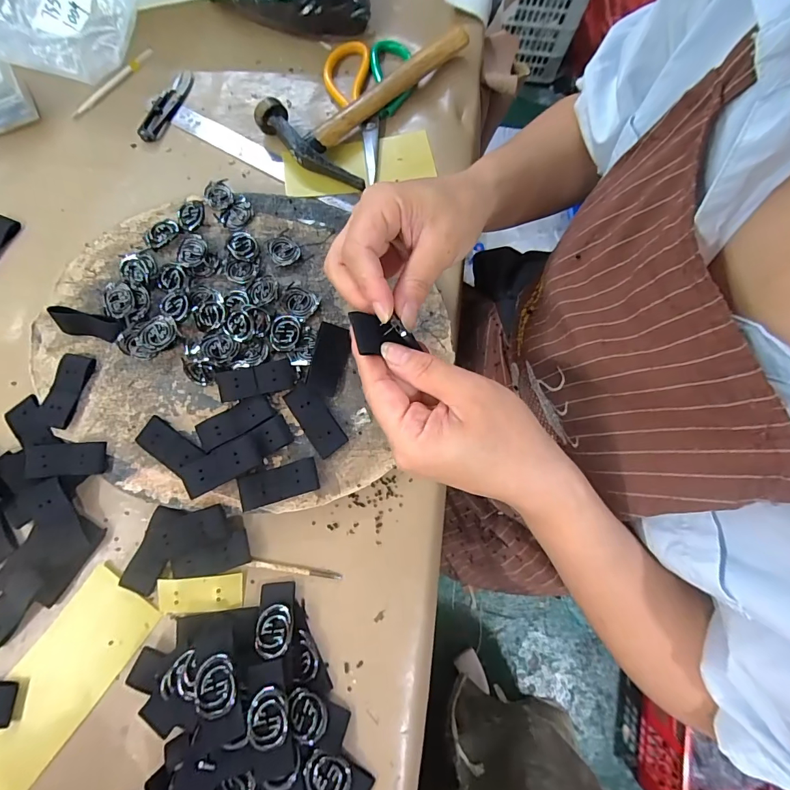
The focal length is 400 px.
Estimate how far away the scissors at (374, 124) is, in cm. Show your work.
Edges: (374, 42), (373, 183)
True size parallel to the image plane ≈ 15.2 cm
Size in the image = √((374 - 373)² + (183 - 42)²) = 141 px
Depth = focal length · true size / size in the image = 400 · 15.2 / 141 = 43.1 cm
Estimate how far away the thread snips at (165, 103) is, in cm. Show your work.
Edges: (187, 73), (143, 142)
True size parallel to the image plane ≈ 9.0 cm
Size in the image = √((187 - 143)² + (142 - 73)²) = 82 px
Depth = focal length · true size / size in the image = 400 · 9.0 / 82 = 43.9 cm
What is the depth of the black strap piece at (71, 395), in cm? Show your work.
Edges: (83, 354), (49, 427)
True size parallel to the image plane ≈ 6.6 cm
Size in the image = √((83 - 49)² + (427 - 354)²) = 81 px
Depth = focal length · true size / size in the image = 400 · 6.6 / 81 = 32.6 cm
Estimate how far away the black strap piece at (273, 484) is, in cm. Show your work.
Edges: (239, 495), (317, 471)
True size parallel to the image plane ≈ 6.4 cm
Size in the image = √((317 - 239)² + (495 - 471)²) = 82 px
Depth = focal length · true size / size in the image = 400 · 6.4 / 82 = 31.2 cm
